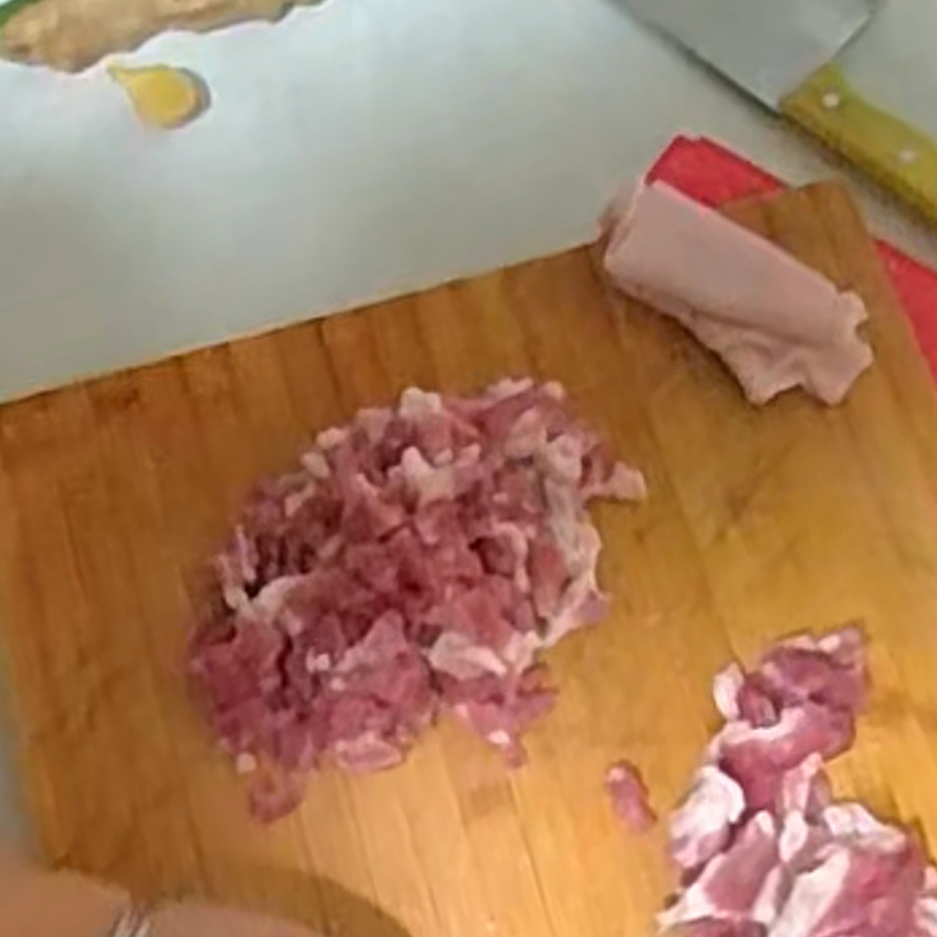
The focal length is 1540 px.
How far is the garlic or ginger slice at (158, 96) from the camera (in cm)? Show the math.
Edges: (120, 91), (210, 92)
True size ~ 3.8 cm
Size in the image = sqrt((210 - 120)**2 + (92 - 91)**2) = 90 px
Depth = focal length * true size / size in the image = 1540 * 3.8 / 90 = 65.0 cm
